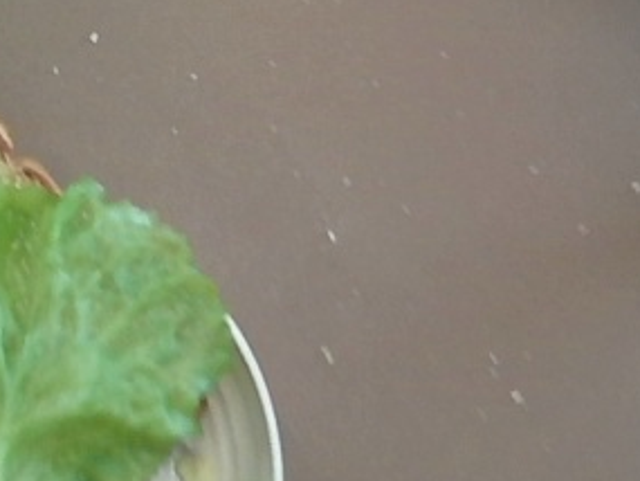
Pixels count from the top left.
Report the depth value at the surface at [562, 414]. 0.346 m
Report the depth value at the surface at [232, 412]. 0.314 m
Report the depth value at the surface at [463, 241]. 0.361 m
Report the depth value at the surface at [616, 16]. 0.401 m
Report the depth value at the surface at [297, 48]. 0.376 m
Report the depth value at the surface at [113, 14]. 0.370 m
